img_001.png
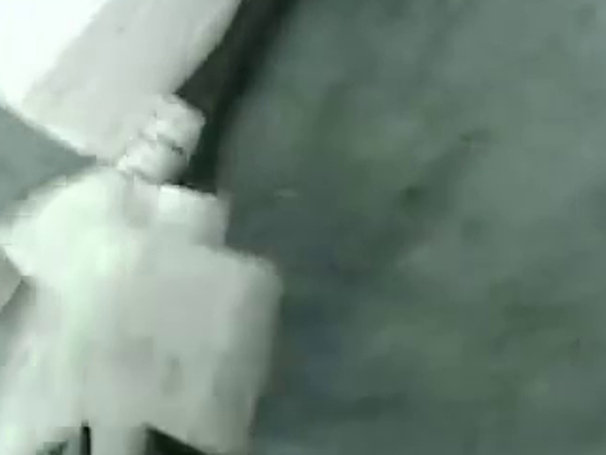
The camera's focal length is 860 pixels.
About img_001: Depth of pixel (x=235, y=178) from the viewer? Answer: The depth is 0.145 metres.
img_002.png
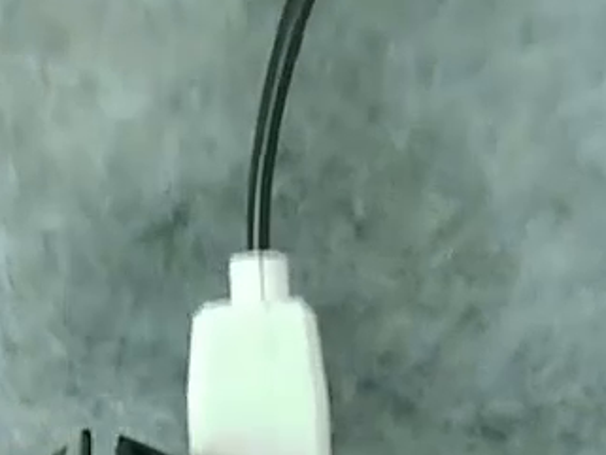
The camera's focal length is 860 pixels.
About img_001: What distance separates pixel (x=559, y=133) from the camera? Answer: About 0.141 metres from the camera.
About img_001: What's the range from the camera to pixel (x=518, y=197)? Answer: 0.142 metres from the camera.
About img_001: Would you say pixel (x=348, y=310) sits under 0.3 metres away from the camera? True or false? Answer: true
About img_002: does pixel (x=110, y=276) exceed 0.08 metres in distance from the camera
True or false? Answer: true
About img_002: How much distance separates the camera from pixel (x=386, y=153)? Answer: 0.148 metres, roughly.
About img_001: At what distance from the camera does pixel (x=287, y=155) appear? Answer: Depth: 0.145 metres.
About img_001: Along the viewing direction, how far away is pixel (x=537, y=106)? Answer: That's 0.141 metres.
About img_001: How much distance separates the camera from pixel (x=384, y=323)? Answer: Its depth is about 0.145 metres.
